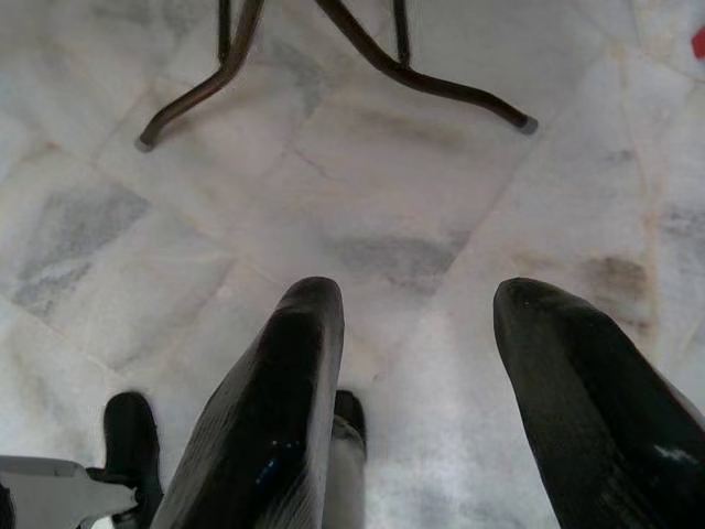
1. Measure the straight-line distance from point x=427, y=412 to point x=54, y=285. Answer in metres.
0.611
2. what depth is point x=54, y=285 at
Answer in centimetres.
70.4
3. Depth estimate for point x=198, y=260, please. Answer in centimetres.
69.3
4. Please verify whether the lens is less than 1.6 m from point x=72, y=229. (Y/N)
Y
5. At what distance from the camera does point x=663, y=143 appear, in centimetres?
68.8
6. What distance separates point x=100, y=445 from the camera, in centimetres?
64.1
